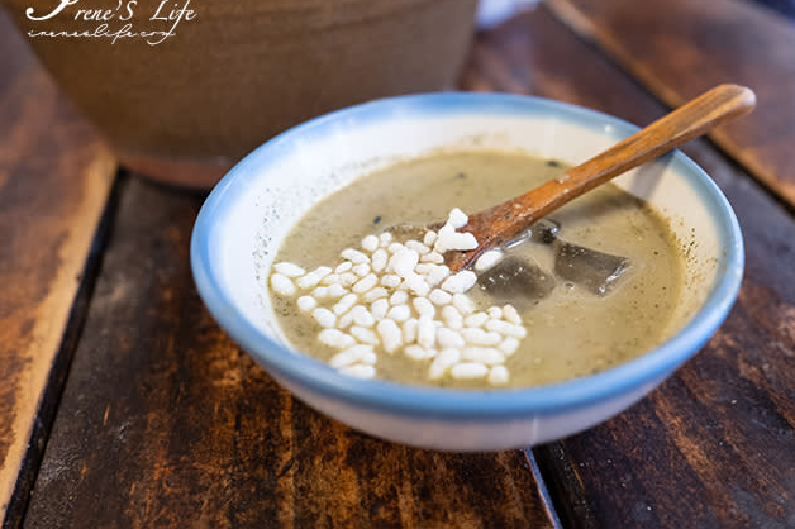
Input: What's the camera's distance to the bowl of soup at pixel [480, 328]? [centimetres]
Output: 22.4
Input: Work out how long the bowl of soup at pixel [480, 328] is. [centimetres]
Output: 13.7
